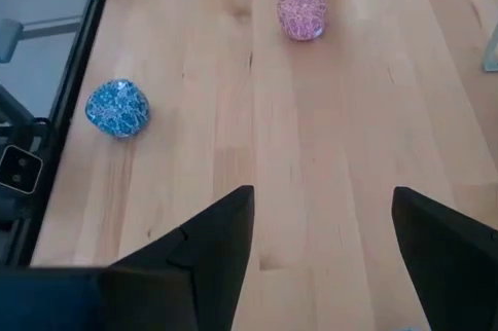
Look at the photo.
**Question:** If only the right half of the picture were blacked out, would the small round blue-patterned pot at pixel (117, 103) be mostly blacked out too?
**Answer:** no

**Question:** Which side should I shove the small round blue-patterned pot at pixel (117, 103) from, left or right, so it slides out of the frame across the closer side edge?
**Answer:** right

